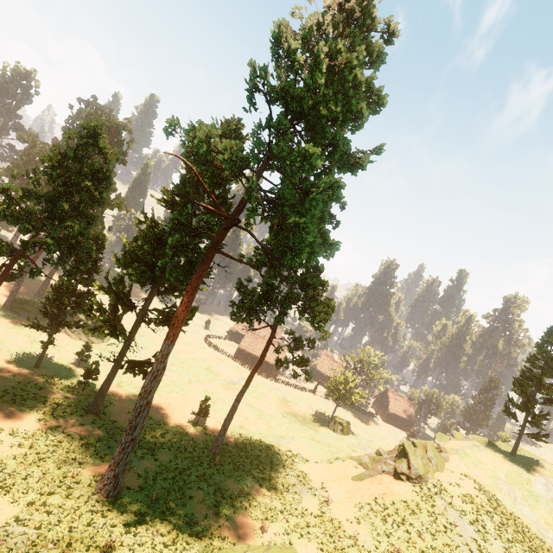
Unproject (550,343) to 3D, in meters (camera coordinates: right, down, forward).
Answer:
(33.27, 8.12, 33.53)

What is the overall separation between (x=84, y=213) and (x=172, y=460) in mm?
22942

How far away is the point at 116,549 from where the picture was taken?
47.2 feet

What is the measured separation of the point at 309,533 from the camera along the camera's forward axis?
798 inches

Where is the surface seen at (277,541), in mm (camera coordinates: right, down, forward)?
(90, 18333, 19141)

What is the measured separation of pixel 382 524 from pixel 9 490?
25504 mm

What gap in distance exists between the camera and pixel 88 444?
22.7m

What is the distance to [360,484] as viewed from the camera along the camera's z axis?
27203 mm

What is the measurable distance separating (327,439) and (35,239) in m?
43.3

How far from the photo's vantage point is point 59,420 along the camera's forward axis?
2411 cm

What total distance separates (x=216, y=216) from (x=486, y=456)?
40.7m

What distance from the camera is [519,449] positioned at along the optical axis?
37.9 m

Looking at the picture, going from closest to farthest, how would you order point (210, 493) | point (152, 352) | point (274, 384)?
point (210, 493) < point (152, 352) < point (274, 384)

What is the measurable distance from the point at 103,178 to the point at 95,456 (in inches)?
897

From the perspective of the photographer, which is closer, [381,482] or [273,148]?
[273,148]

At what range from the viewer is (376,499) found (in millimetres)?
24391

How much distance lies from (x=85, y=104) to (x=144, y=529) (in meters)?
87.3

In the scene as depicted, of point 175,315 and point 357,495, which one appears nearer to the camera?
point 175,315

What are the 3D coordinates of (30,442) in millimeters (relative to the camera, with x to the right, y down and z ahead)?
(-17976, 12163, 20219)

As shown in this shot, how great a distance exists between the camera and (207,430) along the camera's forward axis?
3297cm

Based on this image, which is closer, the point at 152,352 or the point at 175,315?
the point at 175,315

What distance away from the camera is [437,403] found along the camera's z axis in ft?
251

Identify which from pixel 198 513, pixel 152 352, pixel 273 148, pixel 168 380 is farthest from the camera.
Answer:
pixel 152 352
